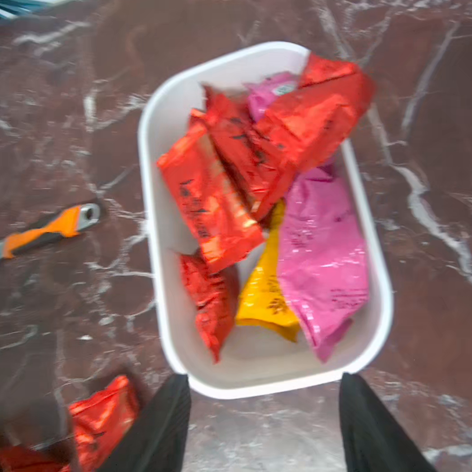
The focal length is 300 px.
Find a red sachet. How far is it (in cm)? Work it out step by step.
Location: (310, 120)
Edge pixels: (293, 91), (348, 135)
Size in the image = √((348 - 293)² + (135 - 91)²) = 70 px
Real size ≈ 4.7 cm
Distance = focal length · real size / size in the image = 300 · 4.7 / 70 = 20.1 cm
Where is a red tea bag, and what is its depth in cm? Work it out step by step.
Location: (226, 230)
Edge pixels: (178, 140), (240, 260)
Size in the image = √((240 - 178)² + (260 - 140)²) = 135 px
Real size ≈ 10.7 cm
Distance = focal length · real size / size in the image = 300 · 10.7 / 135 = 23.8 cm
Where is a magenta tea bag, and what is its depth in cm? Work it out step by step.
Location: (321, 244)
Edge pixels: (296, 179), (344, 333)
Size in the image = √((344 - 296)² + (333 - 179)²) = 161 px
Real size ≈ 11.2 cm
Distance = focal length · real size / size in the image = 300 · 11.2 / 161 = 20.9 cm
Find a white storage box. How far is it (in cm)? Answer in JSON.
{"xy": [265, 365], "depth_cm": 24.1}
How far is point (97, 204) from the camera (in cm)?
33.5
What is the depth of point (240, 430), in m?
0.26
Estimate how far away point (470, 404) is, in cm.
23.0
